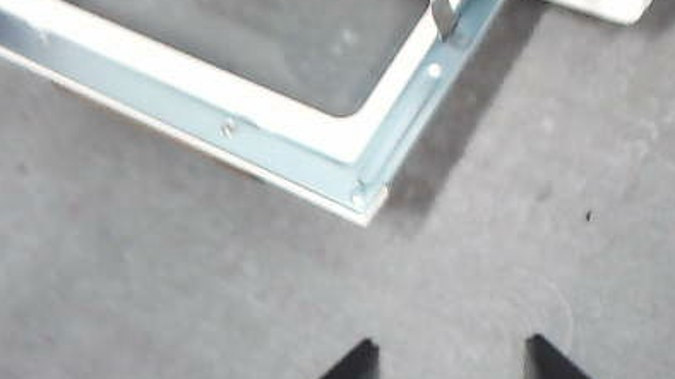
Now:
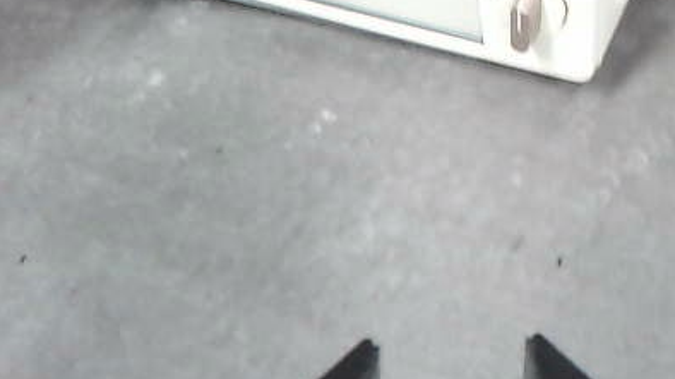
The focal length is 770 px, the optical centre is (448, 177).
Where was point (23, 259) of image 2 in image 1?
[22, 170]
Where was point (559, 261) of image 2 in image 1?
[587, 215]
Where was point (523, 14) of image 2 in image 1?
out of view
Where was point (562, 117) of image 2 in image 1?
[602, 59]
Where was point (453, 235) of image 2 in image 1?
[477, 179]
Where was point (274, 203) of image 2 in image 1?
hidden
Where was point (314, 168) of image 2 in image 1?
[333, 95]
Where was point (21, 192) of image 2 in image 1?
[21, 98]
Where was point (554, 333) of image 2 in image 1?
[577, 290]
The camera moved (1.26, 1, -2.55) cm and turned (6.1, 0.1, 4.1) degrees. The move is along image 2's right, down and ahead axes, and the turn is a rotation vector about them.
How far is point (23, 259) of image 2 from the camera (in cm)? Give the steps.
Match in image 1: (22, 170)
Lens distortion: small
With the camera's turn undone = (22, 170) rotated by (-6.1, -0.1, -4.1) degrees = (21, 283)
Shift in y = 283 − 259 = 24 px
Pixels from centre = 283 − 177 = 106 px
Depth = (focal length × move down − pixels from centre × move ahead) / shift = (770 × 1 − 106 × (-2.55)) / 24 = (770 − (-270.3)) / 24 = 1040.3 / 24 = 43.3 cm
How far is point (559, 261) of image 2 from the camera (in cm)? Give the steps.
Match in image 1: (587, 215)
Lens distortion: small
With the camera's turn undone = (587, 215) rotated by (-6.1, -0.1, -4.1) degrees = (592, 288)
Shift in x = 592 − 559 = 33 px
Pixels from centre = 592 − 448 = 144 px
Depth = (focal length × move right − pixels from centre × move ahead) / shift = (770 × 1.26 − 144 × (-2.55)) / 33 = (970.2 − (-367.2)) / 33 = 1337.4 / 33 = 40.5 cm
